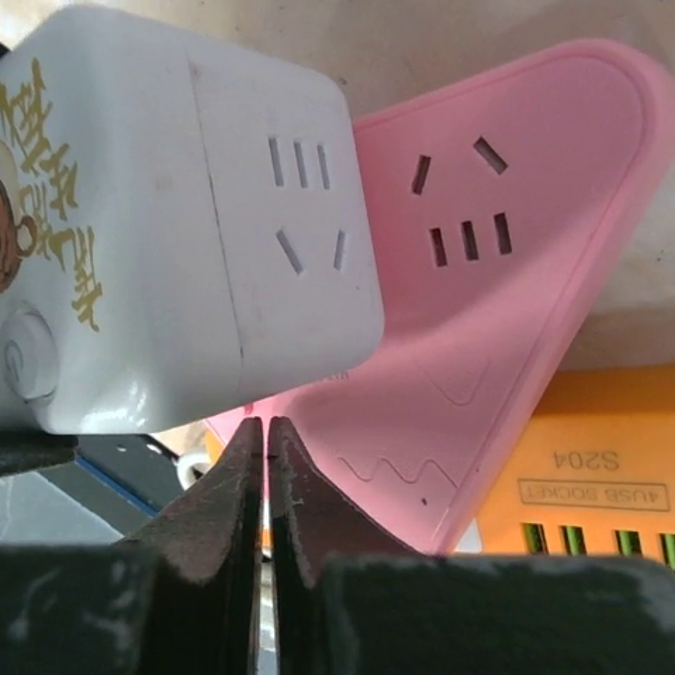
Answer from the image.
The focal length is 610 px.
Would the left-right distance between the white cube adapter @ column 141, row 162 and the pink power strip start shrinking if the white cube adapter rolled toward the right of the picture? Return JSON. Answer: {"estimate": "yes"}
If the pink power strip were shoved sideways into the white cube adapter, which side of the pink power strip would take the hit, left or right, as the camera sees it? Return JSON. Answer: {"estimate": "left"}
